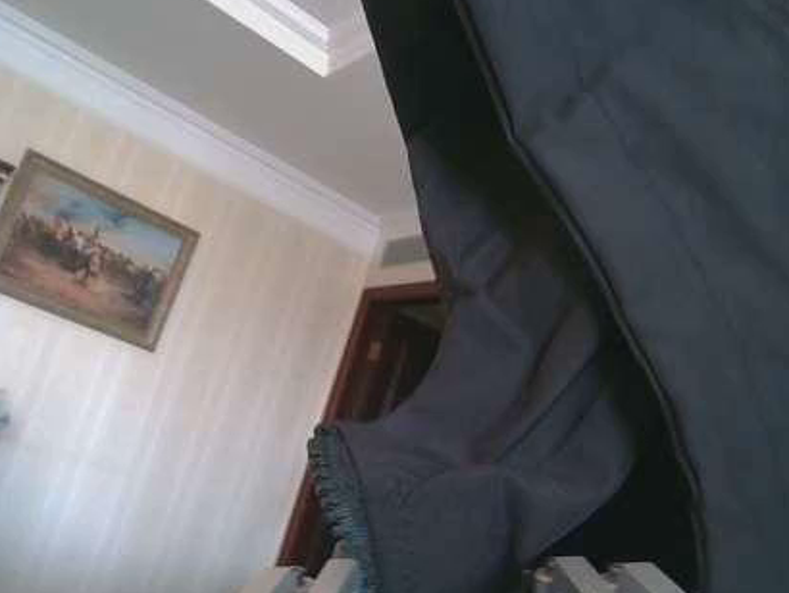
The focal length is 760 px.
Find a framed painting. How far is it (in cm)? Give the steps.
Pixel: (76, 249)
Edge pixels: (62, 314), (111, 191)
Size in the image = sqrt((111 - 62)^2 + (314 - 191)^2) = 132 px
Physical size ≈ 60.0 cm
Depth = focal length * physical size / size in the image = 760 * 60.0 / 132 = 345.5 cm
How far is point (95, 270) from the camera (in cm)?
339.7
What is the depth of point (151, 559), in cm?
360.1
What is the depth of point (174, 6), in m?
2.766
